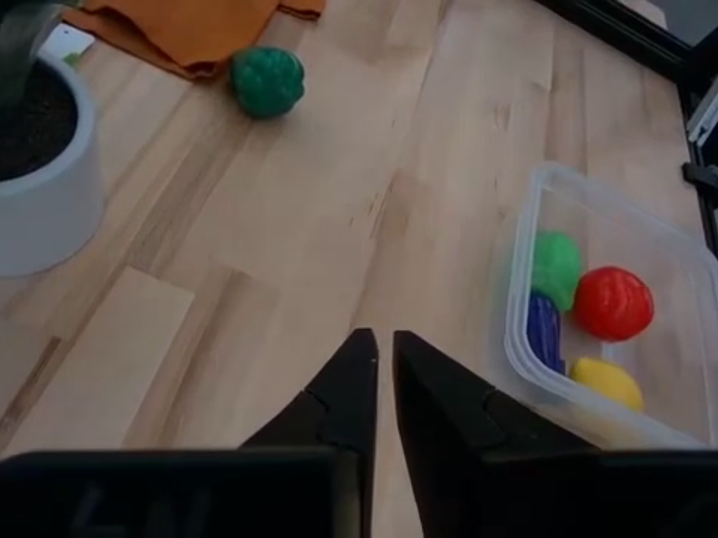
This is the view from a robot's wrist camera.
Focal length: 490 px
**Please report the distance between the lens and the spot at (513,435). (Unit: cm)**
6.1 cm

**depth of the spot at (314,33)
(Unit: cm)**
42.1 cm

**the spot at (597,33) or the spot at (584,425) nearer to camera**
the spot at (584,425)

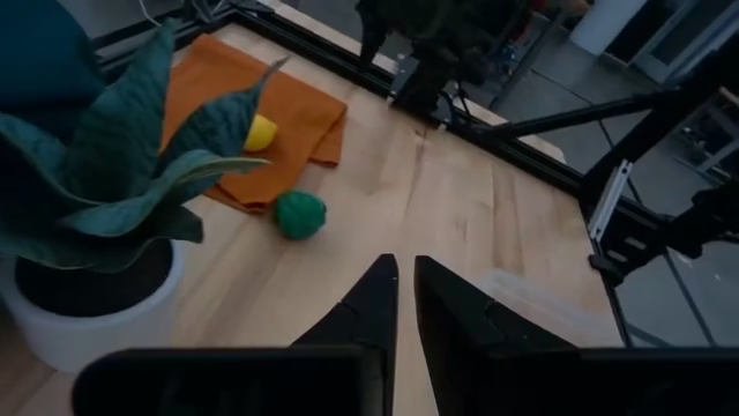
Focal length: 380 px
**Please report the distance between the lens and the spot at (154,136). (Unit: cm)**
18.0 cm

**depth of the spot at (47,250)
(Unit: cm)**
15.7 cm

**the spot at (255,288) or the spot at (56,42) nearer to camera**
the spot at (56,42)

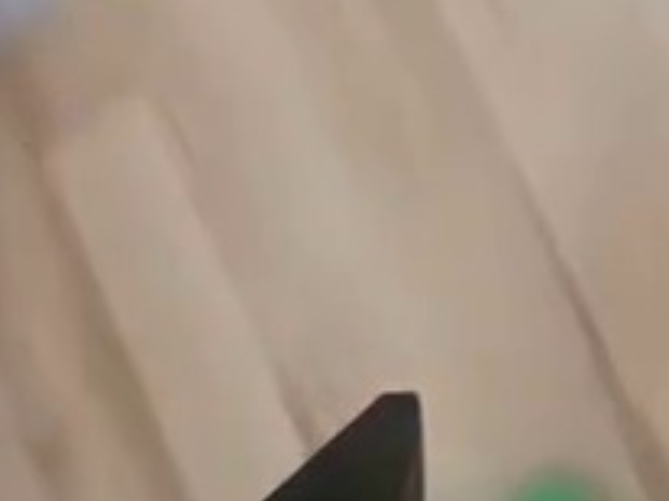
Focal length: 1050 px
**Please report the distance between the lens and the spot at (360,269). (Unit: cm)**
29.8 cm

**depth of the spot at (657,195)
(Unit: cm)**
26.2 cm

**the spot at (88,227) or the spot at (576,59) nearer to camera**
the spot at (576,59)

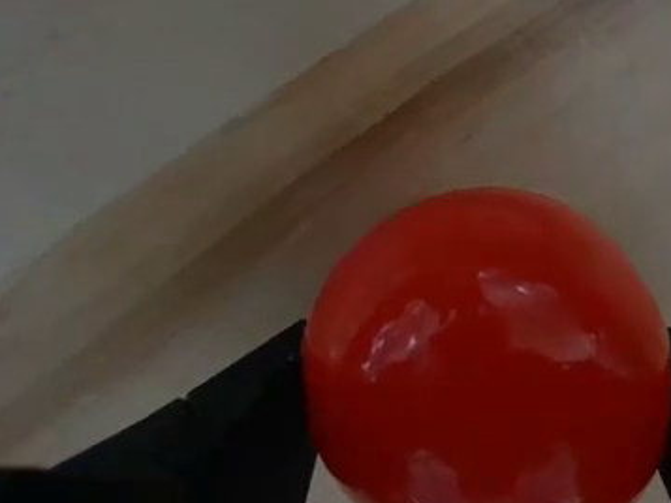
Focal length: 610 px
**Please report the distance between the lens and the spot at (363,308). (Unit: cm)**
7.6 cm

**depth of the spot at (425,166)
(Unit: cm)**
10.6 cm

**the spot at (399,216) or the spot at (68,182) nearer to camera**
the spot at (399,216)

